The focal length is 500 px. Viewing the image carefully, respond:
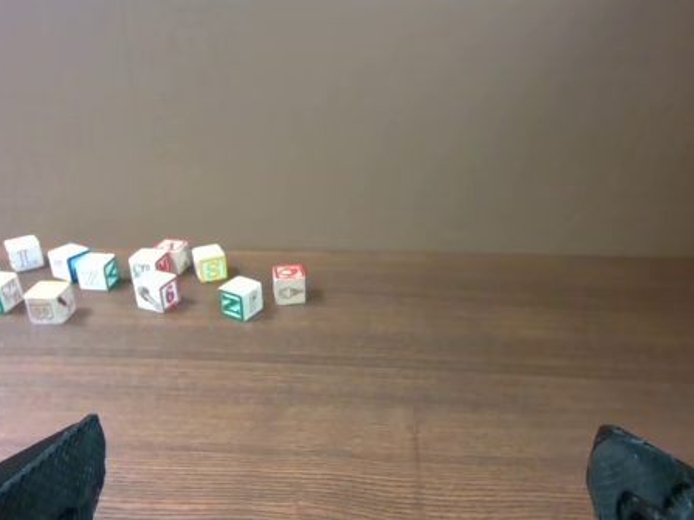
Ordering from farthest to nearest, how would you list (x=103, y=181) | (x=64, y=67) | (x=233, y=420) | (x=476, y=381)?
1. (x=103, y=181)
2. (x=64, y=67)
3. (x=476, y=381)
4. (x=233, y=420)

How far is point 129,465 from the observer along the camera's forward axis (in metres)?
0.319

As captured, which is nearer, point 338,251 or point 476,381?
point 476,381

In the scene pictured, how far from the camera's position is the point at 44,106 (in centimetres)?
55.7

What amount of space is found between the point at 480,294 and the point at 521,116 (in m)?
0.208

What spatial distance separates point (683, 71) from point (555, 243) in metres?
0.231

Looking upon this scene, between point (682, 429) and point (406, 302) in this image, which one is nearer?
point (682, 429)

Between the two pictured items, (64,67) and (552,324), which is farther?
(64,67)

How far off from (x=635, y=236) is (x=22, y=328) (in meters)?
0.688

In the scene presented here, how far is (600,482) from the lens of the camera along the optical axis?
0.296ft

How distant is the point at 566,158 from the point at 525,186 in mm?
54

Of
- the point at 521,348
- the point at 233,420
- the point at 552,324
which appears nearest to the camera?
the point at 233,420

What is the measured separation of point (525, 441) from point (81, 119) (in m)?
0.555

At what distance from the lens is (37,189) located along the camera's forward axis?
1.964ft

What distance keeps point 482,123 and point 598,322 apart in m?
0.248

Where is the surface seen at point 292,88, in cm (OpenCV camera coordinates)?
(-6.0, -18.7, 55.1)

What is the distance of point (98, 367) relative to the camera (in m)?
0.408

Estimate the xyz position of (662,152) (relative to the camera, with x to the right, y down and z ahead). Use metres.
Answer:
(0.368, -0.126, 0.583)

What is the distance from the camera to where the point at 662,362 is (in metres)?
0.431

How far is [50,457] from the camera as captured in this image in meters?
0.078

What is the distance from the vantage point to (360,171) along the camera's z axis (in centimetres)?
59.1

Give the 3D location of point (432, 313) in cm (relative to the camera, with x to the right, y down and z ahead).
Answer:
(8.5, 5.3, 50.0)

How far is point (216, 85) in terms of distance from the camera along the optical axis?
55.0cm
